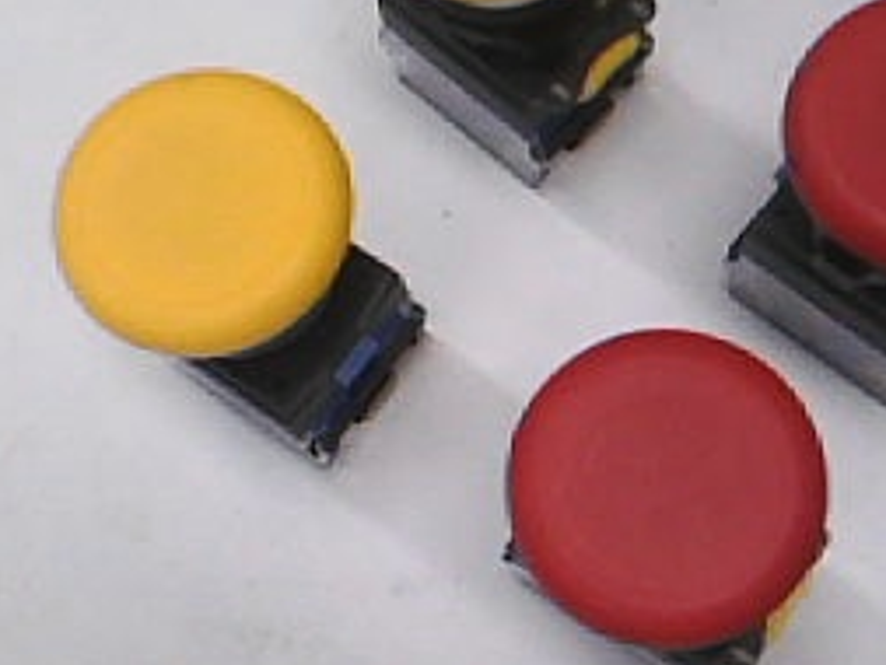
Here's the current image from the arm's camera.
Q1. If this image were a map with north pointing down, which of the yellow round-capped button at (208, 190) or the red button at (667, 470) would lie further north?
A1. the red button

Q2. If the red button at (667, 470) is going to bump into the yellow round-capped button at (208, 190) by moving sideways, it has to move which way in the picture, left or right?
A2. left

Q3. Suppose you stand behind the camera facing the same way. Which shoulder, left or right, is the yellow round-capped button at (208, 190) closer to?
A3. left

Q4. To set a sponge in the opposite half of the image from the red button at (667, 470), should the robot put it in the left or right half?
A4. left

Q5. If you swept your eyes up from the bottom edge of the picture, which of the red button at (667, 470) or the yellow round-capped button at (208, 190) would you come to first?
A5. the red button

